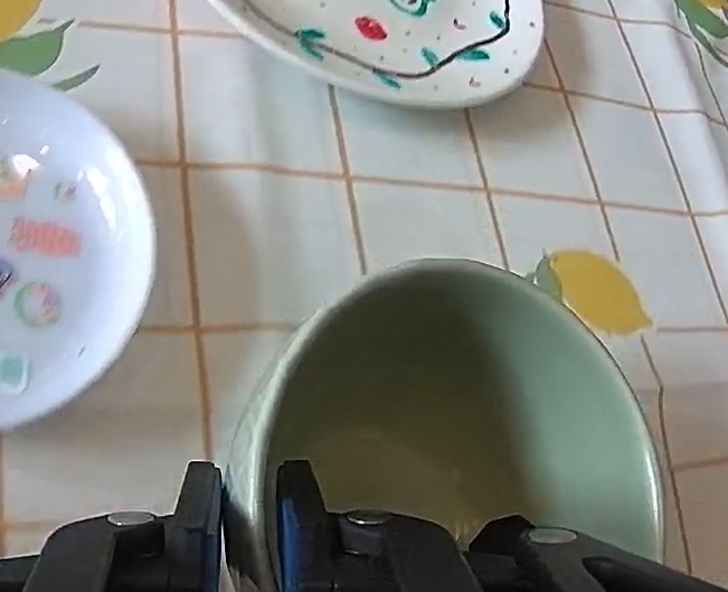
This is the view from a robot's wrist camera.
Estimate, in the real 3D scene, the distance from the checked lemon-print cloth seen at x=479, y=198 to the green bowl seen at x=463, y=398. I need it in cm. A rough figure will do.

9 cm

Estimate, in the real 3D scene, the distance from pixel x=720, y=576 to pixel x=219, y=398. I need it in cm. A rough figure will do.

17 cm

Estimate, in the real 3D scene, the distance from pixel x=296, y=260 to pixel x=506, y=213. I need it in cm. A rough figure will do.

8 cm

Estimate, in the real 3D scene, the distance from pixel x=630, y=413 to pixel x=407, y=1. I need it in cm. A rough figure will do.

17 cm

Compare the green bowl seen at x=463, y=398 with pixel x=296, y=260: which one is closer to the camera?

the green bowl seen at x=463, y=398

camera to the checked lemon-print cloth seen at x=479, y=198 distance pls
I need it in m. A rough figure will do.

0.26 m

